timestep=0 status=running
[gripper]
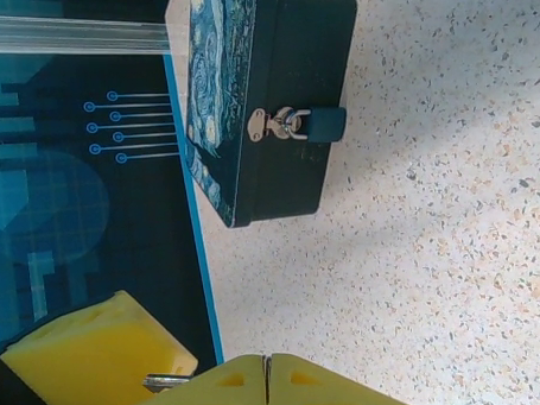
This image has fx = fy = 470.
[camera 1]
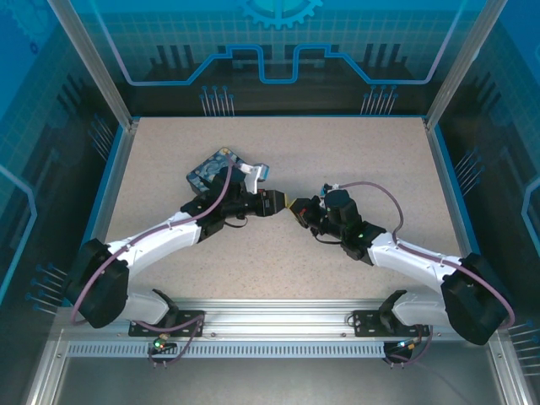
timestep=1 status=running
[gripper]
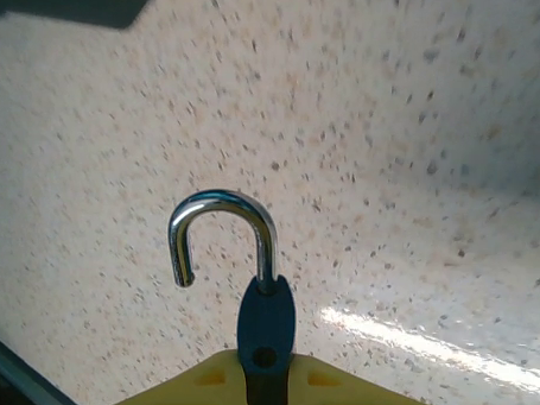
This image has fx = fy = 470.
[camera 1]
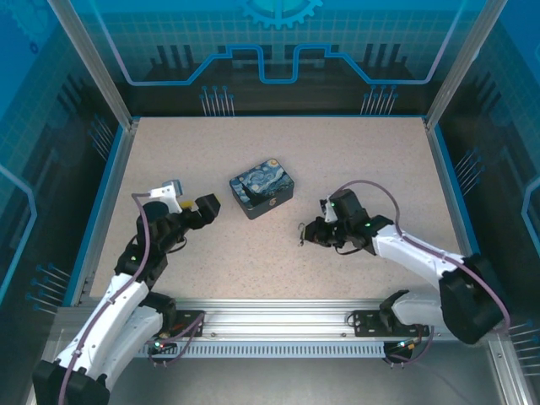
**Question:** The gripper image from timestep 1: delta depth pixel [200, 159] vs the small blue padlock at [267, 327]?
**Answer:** around 12 cm

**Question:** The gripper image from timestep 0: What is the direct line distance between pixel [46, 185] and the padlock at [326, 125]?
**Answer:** around 54 cm

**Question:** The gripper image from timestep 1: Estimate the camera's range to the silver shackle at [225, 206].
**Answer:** around 8 cm

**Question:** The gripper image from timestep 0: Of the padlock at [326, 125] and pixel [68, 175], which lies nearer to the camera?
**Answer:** the padlock at [326, 125]

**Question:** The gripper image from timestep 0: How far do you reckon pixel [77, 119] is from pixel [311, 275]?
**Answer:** around 53 cm

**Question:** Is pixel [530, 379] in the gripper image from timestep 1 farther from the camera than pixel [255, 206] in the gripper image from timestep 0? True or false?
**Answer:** false

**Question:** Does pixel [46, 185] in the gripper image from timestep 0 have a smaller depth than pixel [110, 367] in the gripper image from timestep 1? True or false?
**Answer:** false

